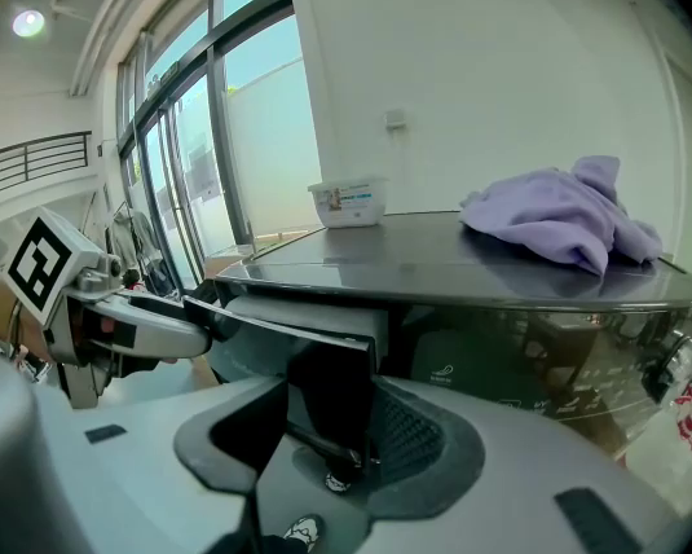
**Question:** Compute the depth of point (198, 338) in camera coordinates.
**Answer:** 4.8 inches

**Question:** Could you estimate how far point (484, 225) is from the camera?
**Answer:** 6.6 inches

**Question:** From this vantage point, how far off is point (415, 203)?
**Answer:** 32.6 inches

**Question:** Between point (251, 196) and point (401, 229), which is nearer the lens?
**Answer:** point (401, 229)

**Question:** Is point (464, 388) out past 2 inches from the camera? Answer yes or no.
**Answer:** yes

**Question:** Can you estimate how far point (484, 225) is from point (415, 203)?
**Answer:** 29.1 inches

